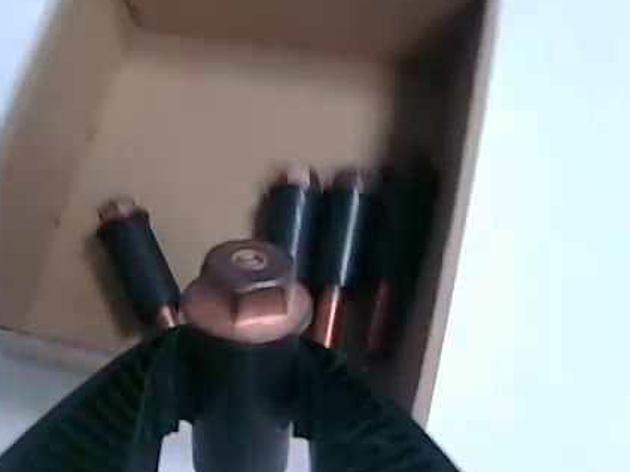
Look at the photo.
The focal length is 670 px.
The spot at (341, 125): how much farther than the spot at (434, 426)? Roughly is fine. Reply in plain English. The depth of the spot at (341, 125) exceeds that of the spot at (434, 426) by 43 mm.
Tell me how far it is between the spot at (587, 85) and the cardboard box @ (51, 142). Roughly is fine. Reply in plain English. The estimated distance from the cardboard box @ (51, 142) to the spot at (587, 85) is 213 mm.
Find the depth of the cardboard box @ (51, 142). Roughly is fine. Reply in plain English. Seen from the camera, the cardboard box @ (51, 142) lies at a depth of 244 mm.
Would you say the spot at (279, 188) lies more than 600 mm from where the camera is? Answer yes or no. No.
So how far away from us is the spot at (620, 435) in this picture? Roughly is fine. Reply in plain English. The scene depth at the spot at (620, 435) is 230 mm.
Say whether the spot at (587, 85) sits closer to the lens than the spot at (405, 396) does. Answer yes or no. No.
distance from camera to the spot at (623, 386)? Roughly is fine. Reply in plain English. The estimated depth of the spot at (623, 386) from the camera is 236 mm.
